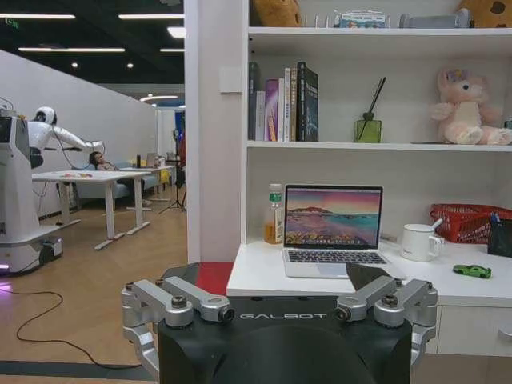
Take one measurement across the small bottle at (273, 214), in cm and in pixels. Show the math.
Physical span ≈ 19.3 cm
Edge pixels: (273, 184), (273, 243)
Apparent span = 243 − 184 = 59 px
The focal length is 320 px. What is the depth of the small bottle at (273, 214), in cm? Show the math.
Depth = focal length × physical span ÷ apparent span = 320 × 19.3 ÷ 59 = 104.7 cm
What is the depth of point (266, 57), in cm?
113.3
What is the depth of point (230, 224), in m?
1.263
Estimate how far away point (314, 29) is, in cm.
91.1
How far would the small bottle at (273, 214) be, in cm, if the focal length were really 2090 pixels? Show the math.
Depth = focal length × physical span ÷ apparent span = 2090 × 19.3 ÷ 59 = 683.7 cm
